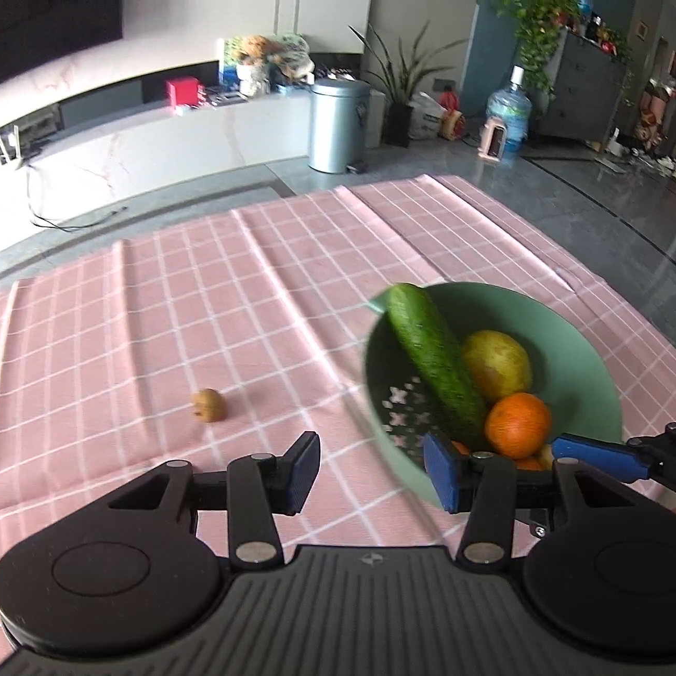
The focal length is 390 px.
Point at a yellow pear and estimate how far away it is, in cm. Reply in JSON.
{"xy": [496, 364], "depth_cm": 28.9}
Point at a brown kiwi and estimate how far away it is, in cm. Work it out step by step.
Pixel: (209, 403)
Edges: (206, 388), (213, 423)
Size in the image = sqrt((213 - 206)^2 + (423 - 388)^2) = 36 px
Actual size: about 2.7 cm
Distance from the camera = focal length * actual size / size in the image = 390 * 2.7 / 36 = 29.2 cm
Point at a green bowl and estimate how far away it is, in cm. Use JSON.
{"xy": [578, 338], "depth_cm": 29.0}
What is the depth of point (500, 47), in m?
1.911
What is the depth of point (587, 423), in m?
0.272
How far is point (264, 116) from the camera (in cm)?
139.4
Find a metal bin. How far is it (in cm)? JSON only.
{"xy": [337, 125], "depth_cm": 137.8}
